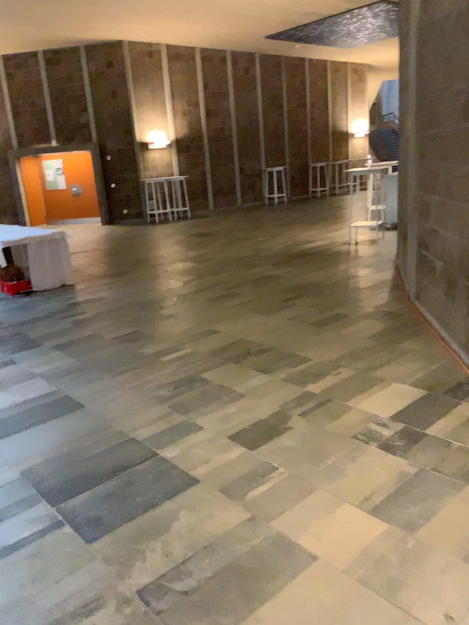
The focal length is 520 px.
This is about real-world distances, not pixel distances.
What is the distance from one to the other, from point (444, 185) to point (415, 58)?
1390mm

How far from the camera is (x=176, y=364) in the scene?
13.1 ft

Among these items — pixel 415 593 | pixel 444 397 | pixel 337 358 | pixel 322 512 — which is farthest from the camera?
pixel 337 358

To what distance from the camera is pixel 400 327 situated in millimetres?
4426

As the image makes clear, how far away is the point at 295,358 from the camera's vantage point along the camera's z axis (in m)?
3.94

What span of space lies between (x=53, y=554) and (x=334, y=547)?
3.68 ft

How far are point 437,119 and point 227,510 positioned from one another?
3118mm

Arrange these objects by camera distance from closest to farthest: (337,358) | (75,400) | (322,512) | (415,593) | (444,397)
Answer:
(415,593), (322,512), (444,397), (75,400), (337,358)

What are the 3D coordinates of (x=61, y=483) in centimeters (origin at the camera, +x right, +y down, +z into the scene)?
(-85, 88, 258)

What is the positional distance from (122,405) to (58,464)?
0.68 metres

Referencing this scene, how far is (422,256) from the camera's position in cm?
444

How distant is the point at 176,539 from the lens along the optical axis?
2.13 metres

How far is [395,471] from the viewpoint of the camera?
247 centimetres

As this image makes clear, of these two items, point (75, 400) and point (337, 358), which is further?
point (337, 358)

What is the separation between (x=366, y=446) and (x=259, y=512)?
2.44ft

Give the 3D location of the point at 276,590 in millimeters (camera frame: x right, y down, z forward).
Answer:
(150, 1007, 1840)

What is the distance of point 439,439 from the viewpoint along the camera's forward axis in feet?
8.87

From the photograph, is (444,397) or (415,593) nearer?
(415,593)

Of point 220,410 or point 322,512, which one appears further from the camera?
point 220,410

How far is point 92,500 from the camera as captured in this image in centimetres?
242

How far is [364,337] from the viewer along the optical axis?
4.27 m

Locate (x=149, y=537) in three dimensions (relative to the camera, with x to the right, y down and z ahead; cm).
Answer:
(-35, 96, 215)

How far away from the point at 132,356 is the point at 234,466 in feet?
6.07
